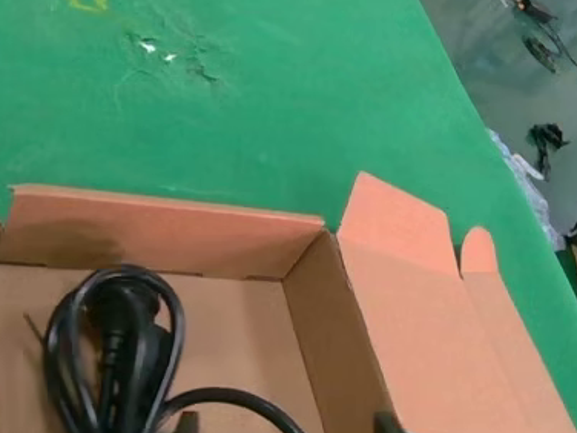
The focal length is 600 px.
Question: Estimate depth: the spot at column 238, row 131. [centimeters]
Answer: 45 cm

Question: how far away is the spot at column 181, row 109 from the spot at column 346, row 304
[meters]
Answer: 0.19 m

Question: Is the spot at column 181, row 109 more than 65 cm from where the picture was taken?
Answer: no

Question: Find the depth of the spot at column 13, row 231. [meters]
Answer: 0.27 m

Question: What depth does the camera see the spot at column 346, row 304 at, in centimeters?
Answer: 34 cm

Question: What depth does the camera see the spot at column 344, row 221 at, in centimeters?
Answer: 36 cm

